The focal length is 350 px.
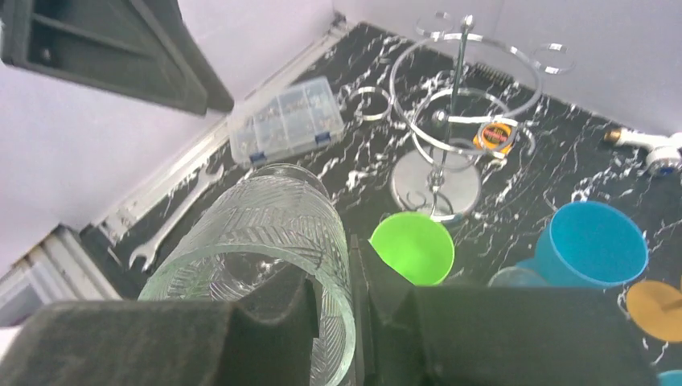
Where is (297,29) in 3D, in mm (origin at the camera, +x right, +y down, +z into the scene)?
(-103, -388, 805)

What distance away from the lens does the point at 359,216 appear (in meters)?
0.559

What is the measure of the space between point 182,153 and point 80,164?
171mm

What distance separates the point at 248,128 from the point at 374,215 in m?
0.277

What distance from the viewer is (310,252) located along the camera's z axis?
108mm

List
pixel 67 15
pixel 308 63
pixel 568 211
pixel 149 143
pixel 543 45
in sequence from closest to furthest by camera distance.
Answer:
1. pixel 67 15
2. pixel 568 211
3. pixel 543 45
4. pixel 149 143
5. pixel 308 63

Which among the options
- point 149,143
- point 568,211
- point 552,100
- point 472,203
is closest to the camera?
point 568,211

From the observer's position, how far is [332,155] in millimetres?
626

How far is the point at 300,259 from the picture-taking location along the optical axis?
10.3 cm

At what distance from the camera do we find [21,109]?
0.487m

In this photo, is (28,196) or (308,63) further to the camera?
(308,63)

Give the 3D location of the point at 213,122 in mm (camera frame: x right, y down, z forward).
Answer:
(-278, -160, 755)

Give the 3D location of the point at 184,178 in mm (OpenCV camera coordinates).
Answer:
(-290, -33, 642)

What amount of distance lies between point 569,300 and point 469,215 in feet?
1.724

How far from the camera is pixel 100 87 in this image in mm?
174

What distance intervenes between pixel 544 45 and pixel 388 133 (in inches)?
11.50

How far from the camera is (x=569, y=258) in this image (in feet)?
1.335

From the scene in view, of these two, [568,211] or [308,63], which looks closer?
[568,211]

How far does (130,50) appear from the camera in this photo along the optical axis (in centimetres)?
17.4

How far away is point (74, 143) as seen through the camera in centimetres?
56.4

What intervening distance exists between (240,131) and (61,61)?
46.2 cm

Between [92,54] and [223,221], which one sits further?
[92,54]

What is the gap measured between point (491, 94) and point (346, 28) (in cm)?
39.1
